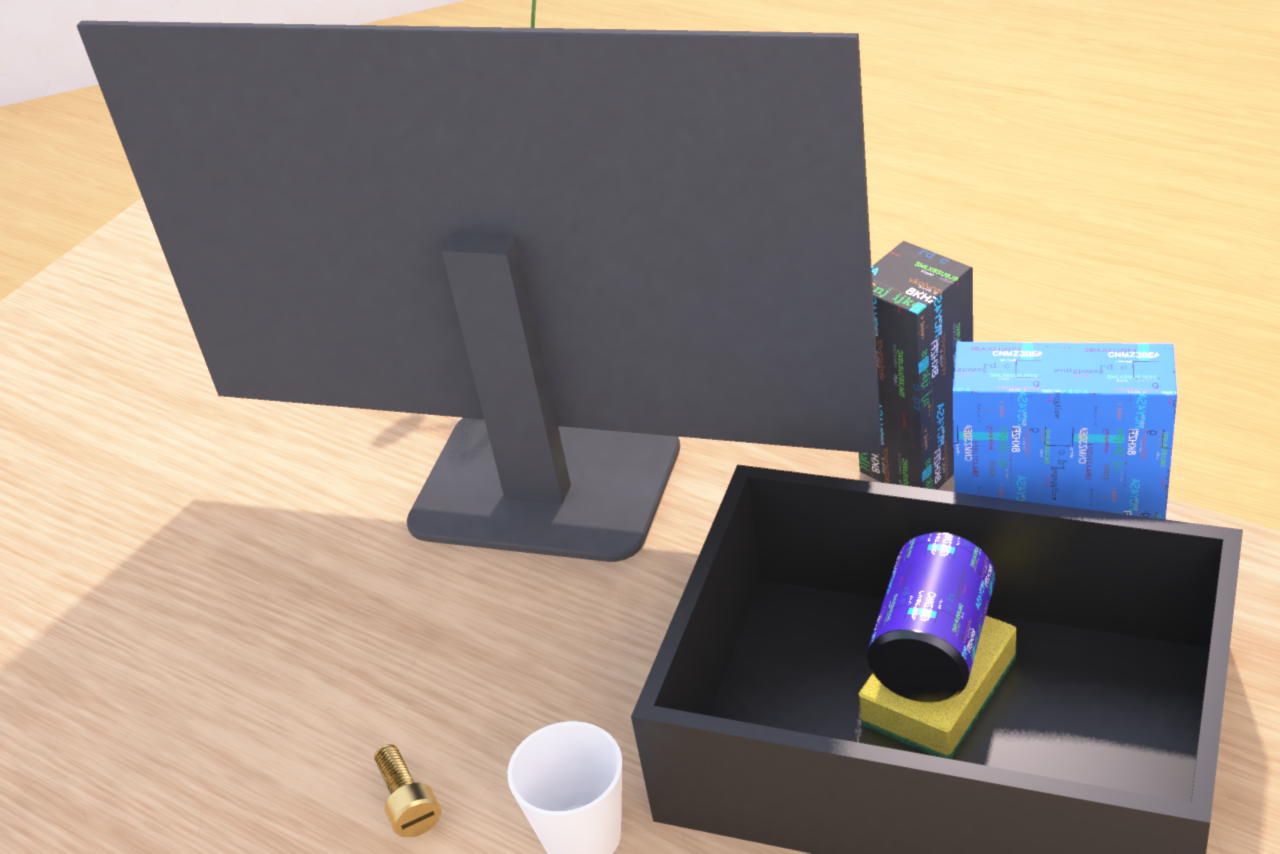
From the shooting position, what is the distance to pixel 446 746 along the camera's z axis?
133.1 centimetres

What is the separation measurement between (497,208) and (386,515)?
0.344 m

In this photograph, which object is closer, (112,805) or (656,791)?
(656,791)

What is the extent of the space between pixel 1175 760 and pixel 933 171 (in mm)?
1875

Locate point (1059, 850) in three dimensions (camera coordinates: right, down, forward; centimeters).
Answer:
(27.4, 27.7, 111.7)

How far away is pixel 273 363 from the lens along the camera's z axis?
1.528 m

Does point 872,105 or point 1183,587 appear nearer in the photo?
point 1183,587

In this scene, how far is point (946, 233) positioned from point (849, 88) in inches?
66.42

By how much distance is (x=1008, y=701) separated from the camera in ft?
4.223

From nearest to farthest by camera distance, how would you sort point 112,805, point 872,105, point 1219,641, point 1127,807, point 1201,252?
1. point 1127,807
2. point 1219,641
3. point 112,805
4. point 1201,252
5. point 872,105

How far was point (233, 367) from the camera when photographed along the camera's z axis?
60.87 inches

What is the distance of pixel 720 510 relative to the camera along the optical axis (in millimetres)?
1315

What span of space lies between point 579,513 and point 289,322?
0.302m

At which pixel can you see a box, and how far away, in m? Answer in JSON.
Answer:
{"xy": [1066, 423], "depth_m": 1.281}

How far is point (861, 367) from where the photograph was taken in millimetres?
1344

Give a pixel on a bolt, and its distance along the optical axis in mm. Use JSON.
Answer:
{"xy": [406, 796], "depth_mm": 1251}

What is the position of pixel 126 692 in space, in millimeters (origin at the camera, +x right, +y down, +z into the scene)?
(-426, 220, 1420)

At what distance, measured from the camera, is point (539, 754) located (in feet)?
4.040

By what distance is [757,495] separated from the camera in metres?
1.351
